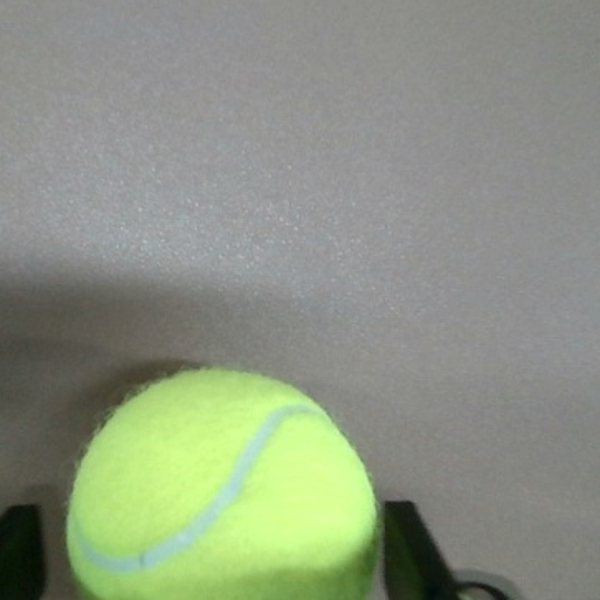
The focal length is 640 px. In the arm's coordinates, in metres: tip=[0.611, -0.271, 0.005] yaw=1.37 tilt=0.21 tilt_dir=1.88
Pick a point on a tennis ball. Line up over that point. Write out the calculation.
Tennis ball: pixel (222, 524)
Spot straight below the gripper: (214, 546)
Offset right in the picture ≈ -0.004 m
Offset up in the picture ≈ 0.021 m
Picture right, in the arm's axes = (cos(yaw), sin(yaw)) = (cos(1.37), sin(1.37)) = (0.199, 0.980)
Picture up, in the arm's axes = (-sin(yaw), cos(yaw)) = (-0.980, 0.199)
Move = offset right × picture right + offset up × picture up = -0.004 × (0.199, 0.980) + 0.021 × (-0.980, 0.199) = (-0.021, 0.000) m
Goal = tip + move = (0.611, -0.271) + (-0.021, 0.000) = (0.590, -0.271) m
Length of the move = √((-0.021)² + 0.000²) = 0.021 m
Lined up before the move (within 0.02 m)? 0.021 ≥ 0.02, so no
